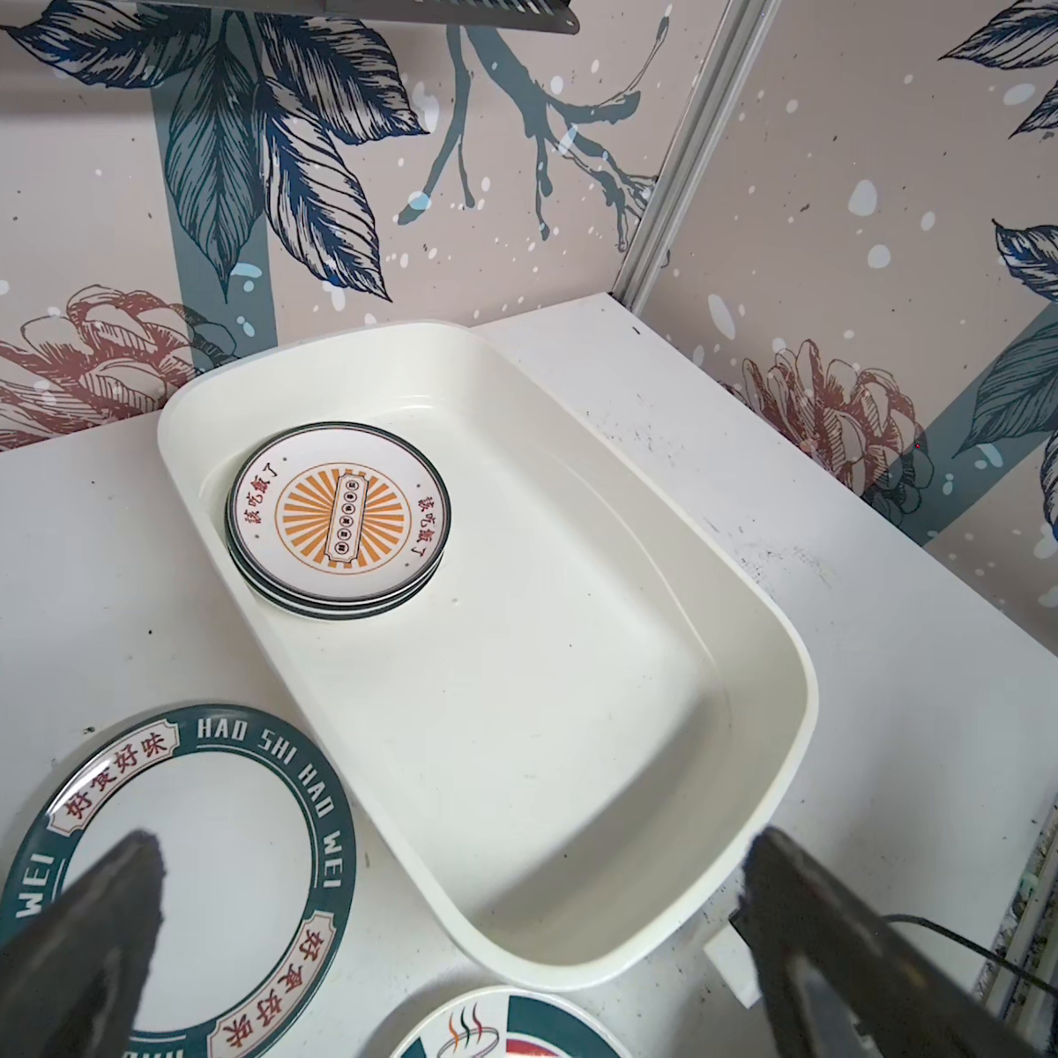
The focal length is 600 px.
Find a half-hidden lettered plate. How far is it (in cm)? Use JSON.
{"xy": [210, 777], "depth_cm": 37.2}
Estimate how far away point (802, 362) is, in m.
0.766
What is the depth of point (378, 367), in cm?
57.3
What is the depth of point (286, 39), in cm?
45.6
